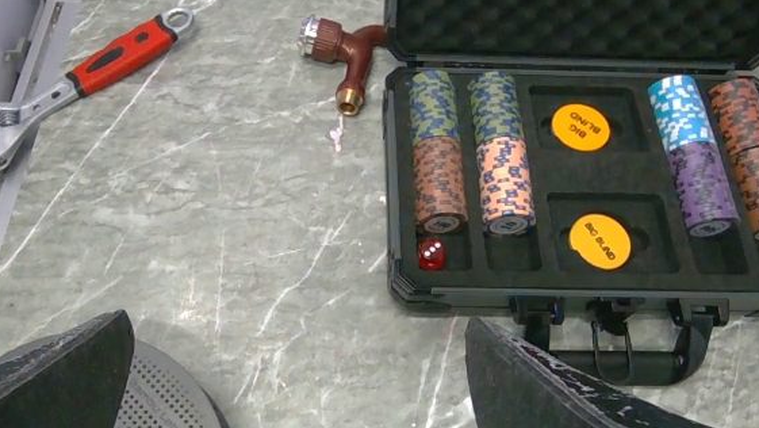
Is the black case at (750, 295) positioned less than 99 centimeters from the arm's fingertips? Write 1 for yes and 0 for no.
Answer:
1
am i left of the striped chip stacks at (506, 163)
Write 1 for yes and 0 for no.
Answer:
1
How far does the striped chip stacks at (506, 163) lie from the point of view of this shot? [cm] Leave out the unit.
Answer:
44.6
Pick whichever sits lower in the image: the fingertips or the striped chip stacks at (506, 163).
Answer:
the fingertips
